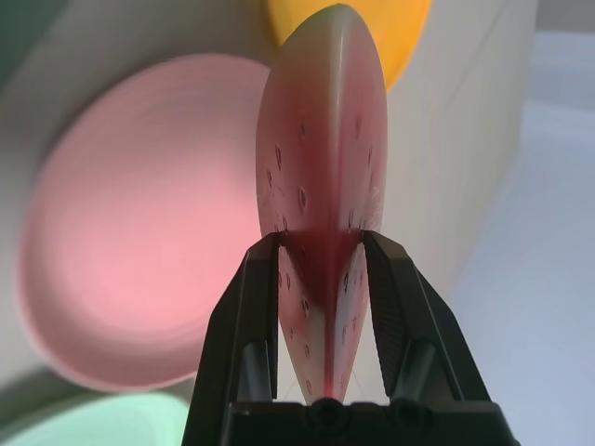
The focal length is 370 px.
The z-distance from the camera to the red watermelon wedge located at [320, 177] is 10.0 cm.
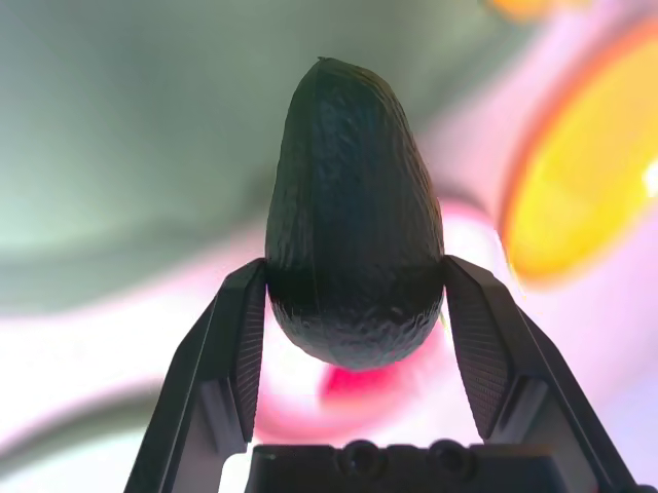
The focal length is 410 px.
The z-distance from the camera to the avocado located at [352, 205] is 10.5 cm.
